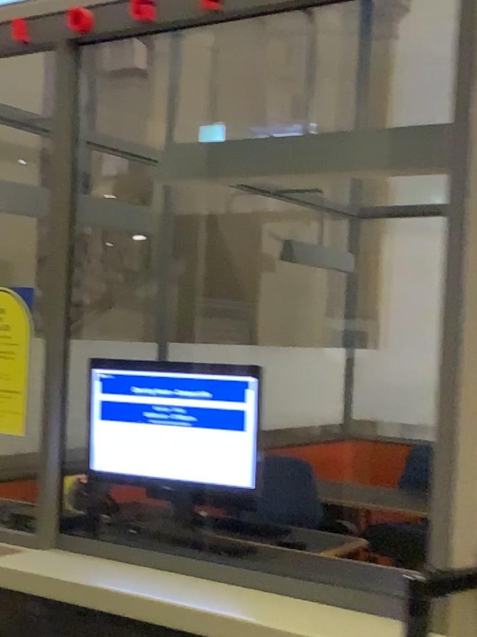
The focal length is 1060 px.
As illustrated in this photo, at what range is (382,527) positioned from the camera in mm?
2927

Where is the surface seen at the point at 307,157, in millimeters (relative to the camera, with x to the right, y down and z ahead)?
(183, -428, 2870)

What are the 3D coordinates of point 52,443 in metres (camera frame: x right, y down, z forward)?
(-0.52, 0.35, 2.92)

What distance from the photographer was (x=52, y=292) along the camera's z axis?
2886mm

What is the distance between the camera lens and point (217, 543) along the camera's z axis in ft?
9.44

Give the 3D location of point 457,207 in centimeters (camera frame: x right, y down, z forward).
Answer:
(46, -23, 227)

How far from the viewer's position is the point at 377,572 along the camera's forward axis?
8.48 ft

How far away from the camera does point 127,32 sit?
9.26 feet

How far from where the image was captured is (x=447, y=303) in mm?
2283

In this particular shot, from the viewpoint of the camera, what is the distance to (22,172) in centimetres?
450

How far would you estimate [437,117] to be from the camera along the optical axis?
107 inches

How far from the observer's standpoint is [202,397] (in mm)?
2924
